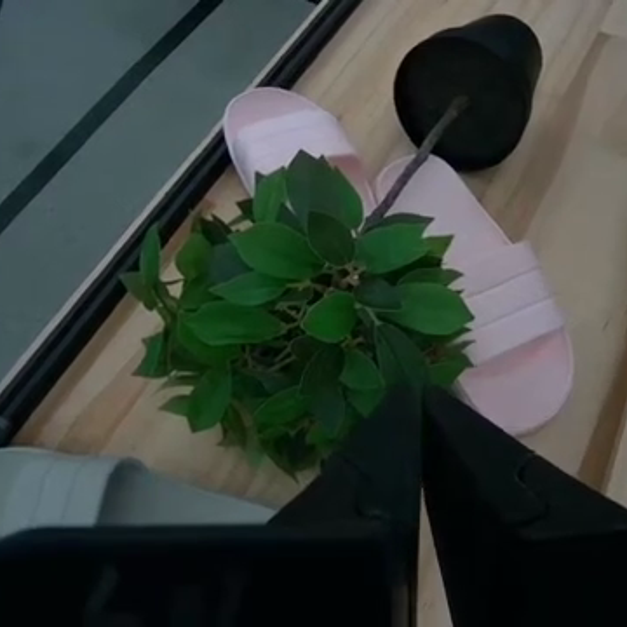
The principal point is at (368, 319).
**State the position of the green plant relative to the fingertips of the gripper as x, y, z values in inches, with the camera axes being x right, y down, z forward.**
(-1.3, -0.8, 5.5)

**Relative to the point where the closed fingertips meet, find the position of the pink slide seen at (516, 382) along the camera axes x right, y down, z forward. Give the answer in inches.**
(3.8, 1.1, 11.8)

